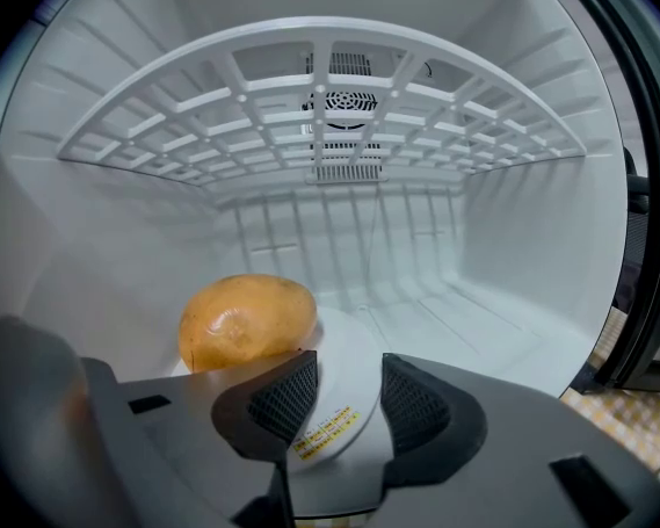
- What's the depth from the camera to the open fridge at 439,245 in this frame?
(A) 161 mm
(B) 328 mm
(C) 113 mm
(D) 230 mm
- D
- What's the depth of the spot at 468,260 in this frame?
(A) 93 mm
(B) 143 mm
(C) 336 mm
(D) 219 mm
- D
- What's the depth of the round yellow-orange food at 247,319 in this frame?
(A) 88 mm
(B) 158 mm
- A
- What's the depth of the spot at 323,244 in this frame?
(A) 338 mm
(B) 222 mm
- B
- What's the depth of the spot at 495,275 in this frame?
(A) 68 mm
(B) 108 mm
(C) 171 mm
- C
